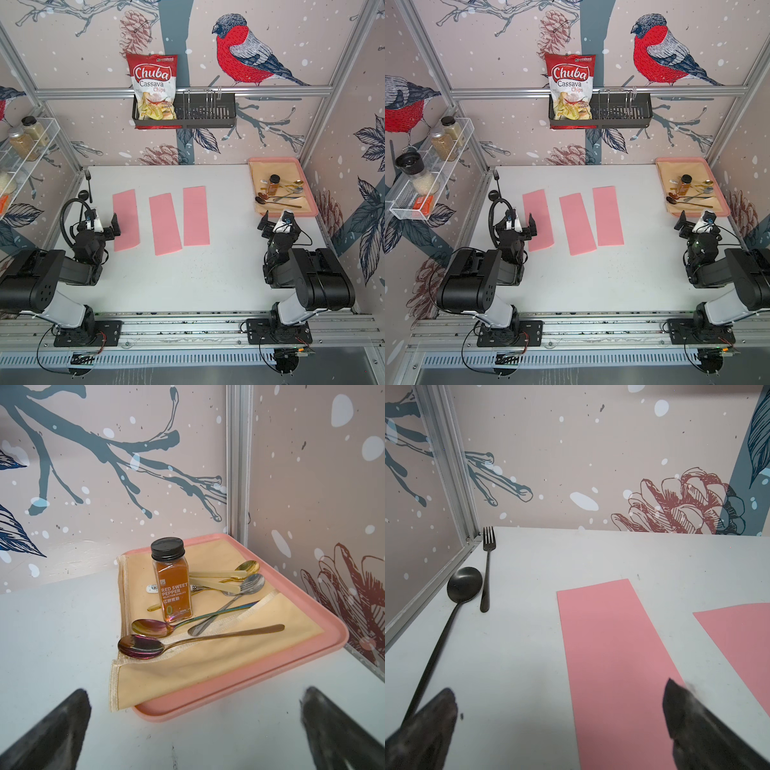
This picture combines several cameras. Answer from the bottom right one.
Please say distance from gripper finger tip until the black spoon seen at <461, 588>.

I estimate 0.254 m.

